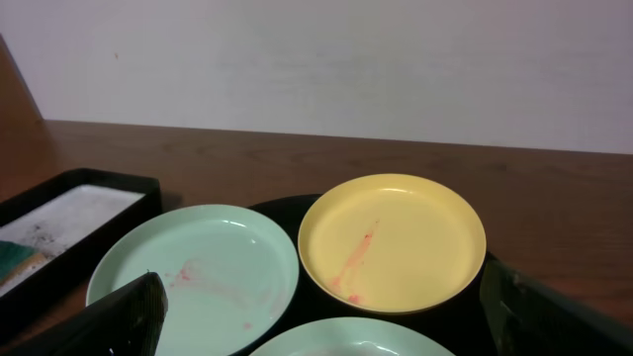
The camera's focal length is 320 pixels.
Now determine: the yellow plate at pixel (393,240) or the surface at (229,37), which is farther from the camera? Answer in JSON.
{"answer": "surface at (229,37)"}
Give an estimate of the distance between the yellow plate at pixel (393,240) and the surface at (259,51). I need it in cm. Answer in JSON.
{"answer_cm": 43.7}
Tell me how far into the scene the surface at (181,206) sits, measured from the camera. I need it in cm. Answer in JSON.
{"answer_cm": 45.7}
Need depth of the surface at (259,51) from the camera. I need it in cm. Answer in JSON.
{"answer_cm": 59.6}
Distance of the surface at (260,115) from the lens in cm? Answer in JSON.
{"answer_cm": 66.5}
